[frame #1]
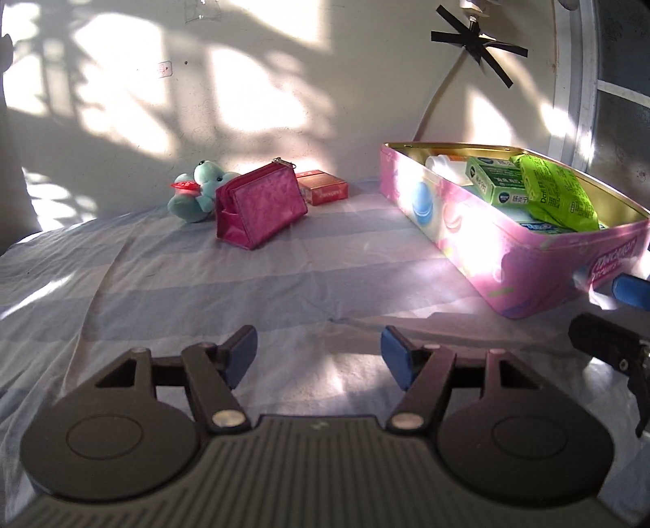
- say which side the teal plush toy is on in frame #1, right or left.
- left
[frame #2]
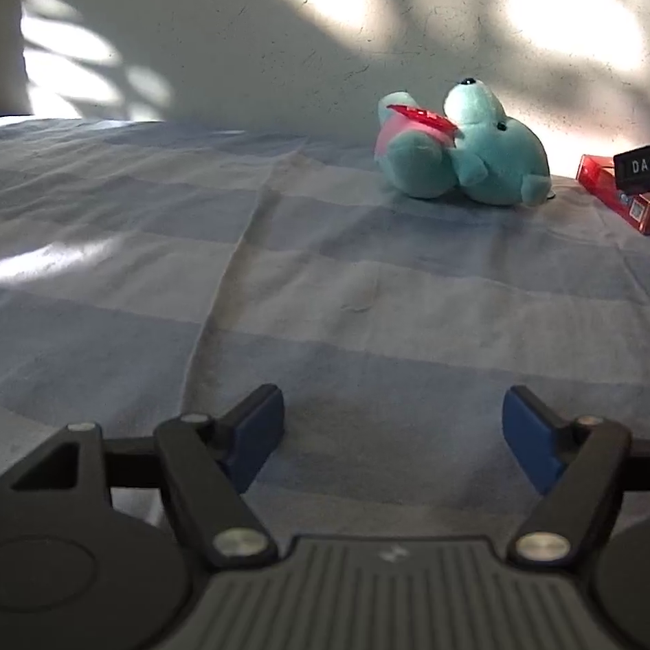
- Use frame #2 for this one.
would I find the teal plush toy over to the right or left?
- right
